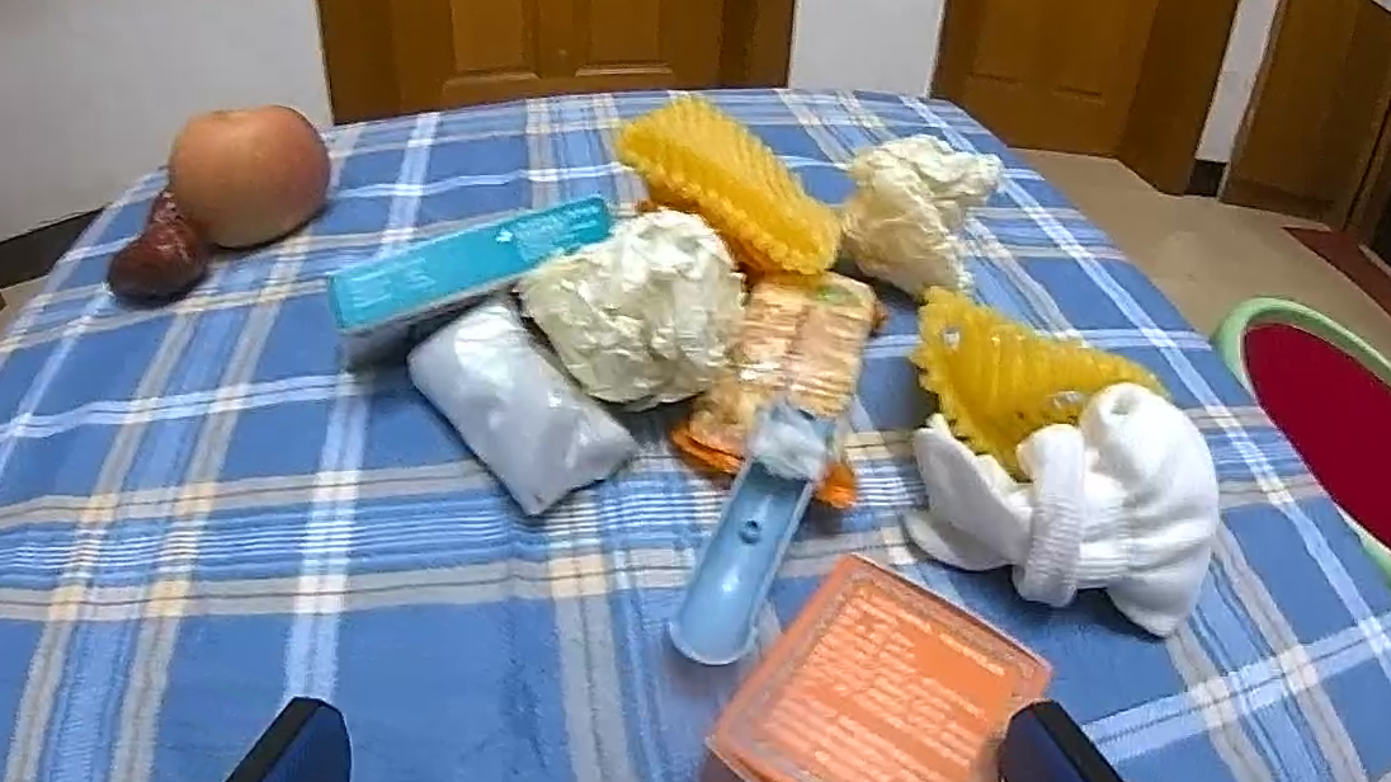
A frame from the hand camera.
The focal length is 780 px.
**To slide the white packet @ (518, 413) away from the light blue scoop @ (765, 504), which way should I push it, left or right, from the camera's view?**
Left.

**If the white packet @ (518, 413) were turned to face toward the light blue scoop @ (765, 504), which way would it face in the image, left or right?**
Right.

